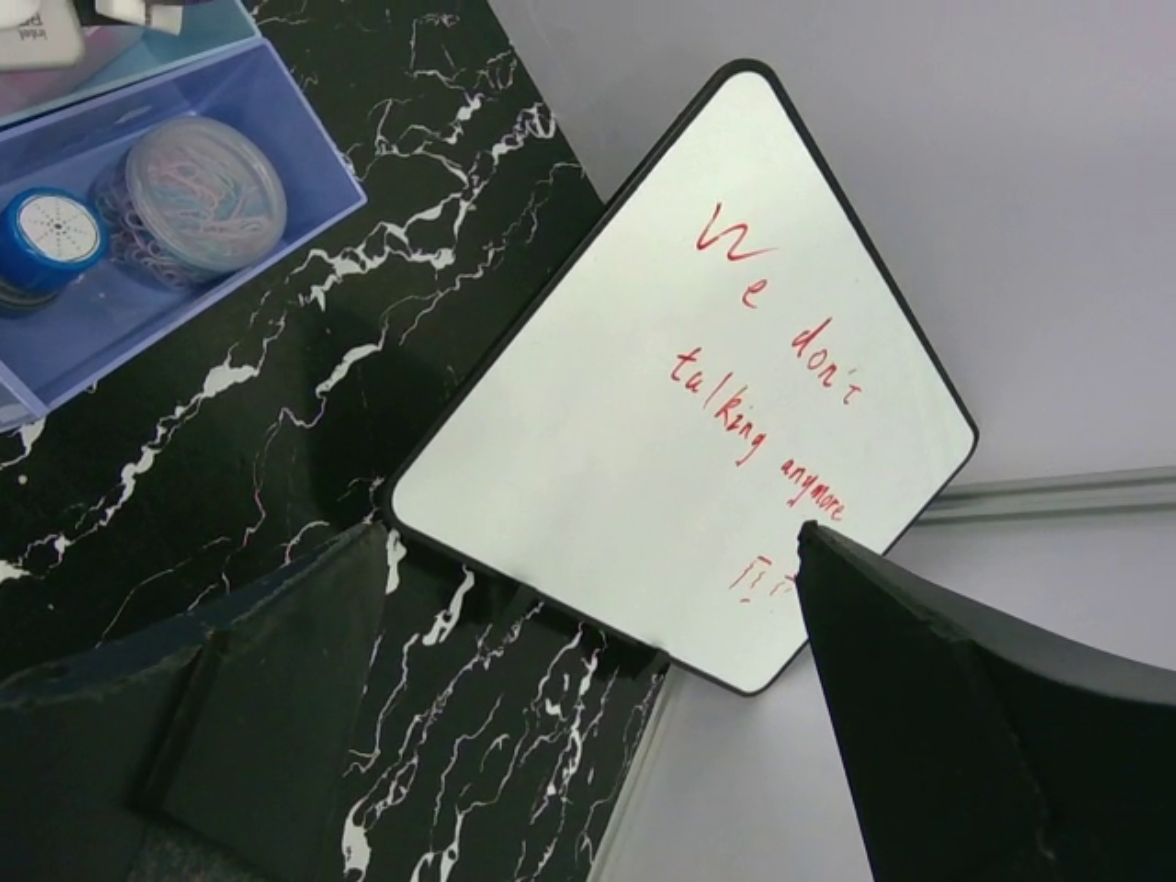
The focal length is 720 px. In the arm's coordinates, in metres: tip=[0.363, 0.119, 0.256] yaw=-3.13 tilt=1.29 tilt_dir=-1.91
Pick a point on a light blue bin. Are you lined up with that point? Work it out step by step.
Light blue bin: pixel (107, 316)
Going straight down, the gripper lands at: (151, 591)
Error right in the picture ~ -0.037 m
Error up in the picture ~ 0.109 m
Picture right, in the arm's axes = (cos(yaw), sin(yaw)) = (cos(-3.13), sin(-3.13)) = (-1.000, -0.012)
Picture up, in the arm's axes = (-sin(yaw), cos(yaw)) = (0.012, -1.000)
Move = error right * picture right + error up * picture up = -0.037 * (-1.000, -0.012) + 0.109 * (0.012, -1.000) = (0.038, -0.109) m
Goal = tip + move = (0.363, 0.119) + (0.038, -0.109) = (0.401, 0.010) m
Distance to move = sqrt(0.038**2 + (-0.109)**2) = 0.115 m
Lined up (within 0.02 m)? 0.115 >= 0.02, so no
